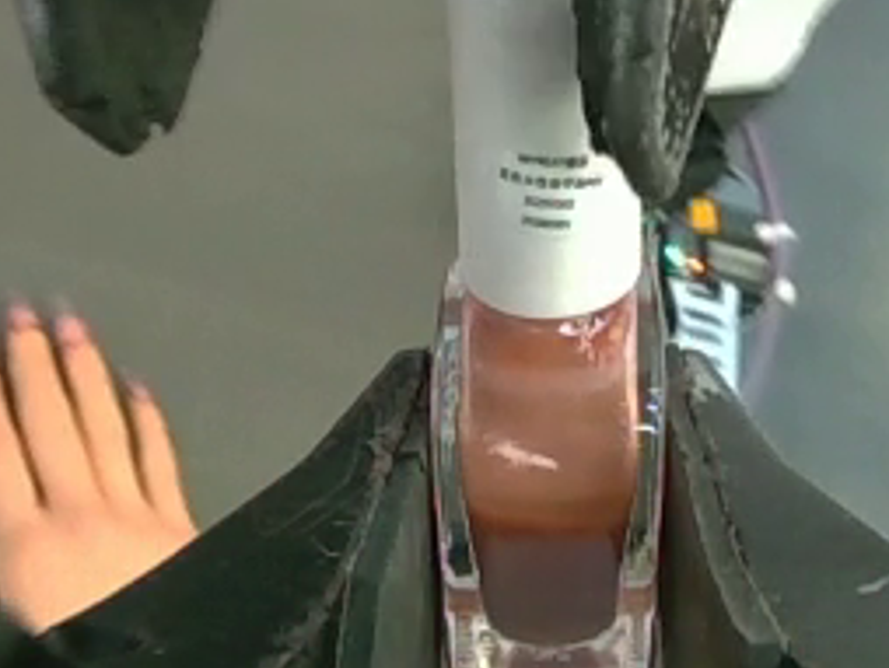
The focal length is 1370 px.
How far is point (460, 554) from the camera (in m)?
0.12
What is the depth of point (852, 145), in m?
0.72
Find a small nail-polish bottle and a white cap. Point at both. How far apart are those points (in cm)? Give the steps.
Small nail-polish bottle: pixel (551, 327), depth ≈ 11.8 cm
White cap: pixel (544, 208), depth ≈ 11.3 cm
Gap across the image ≈ 1.0 cm
Depth gap = 11.8 − 11.3 = 0.5 cm
Distance = √(gap across the image² + depth gap²) = √(1.0² + 0.5²) = 1.1 cm
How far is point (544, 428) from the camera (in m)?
0.12
